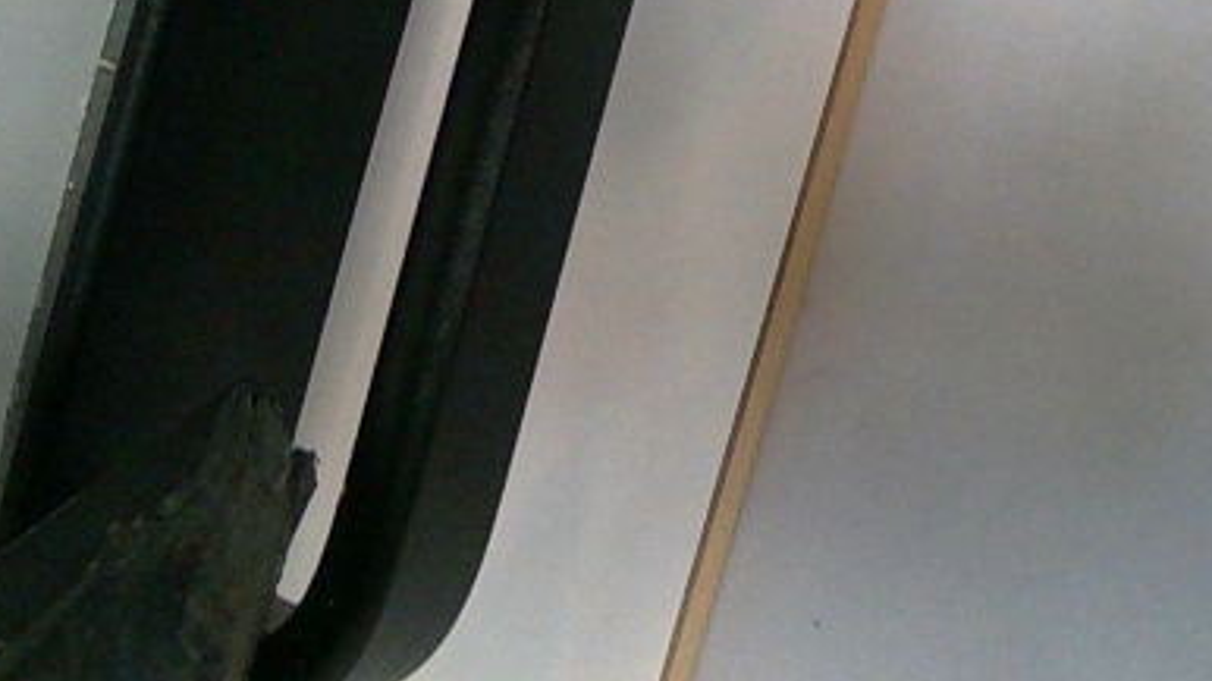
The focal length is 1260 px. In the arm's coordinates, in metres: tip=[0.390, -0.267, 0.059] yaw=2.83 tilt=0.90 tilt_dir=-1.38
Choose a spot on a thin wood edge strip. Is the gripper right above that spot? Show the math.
Thin wood edge strip: at (723, 513)
Where the gripper would land: (1137, 466)
Error right in the image ~ -0.075 m
Error up in the image ~ -0.009 m
Image right, in the arm's axes = (cos(yaw), sin(yaw)) = (cos(2.83), sin(2.83)) = (-0.952, 0.307)
Image up, in the arm's axes = (-sin(yaw), cos(yaw)) = (-0.307, -0.952)
Move = error right * image right + error up * image up = -0.075 * (-0.952, 0.307) + (-0.009) * (-0.307, -0.952) = (0.074, -0.014) m
Goal = tip + move = (0.390, -0.267) + (0.074, -0.014) = (0.464, -0.281) m
Distance to move = sqrt(0.074**2 + (-0.014)**2) = 0.075 m
Lined up (within 0.02 m)? 0.075 >= 0.02, so no
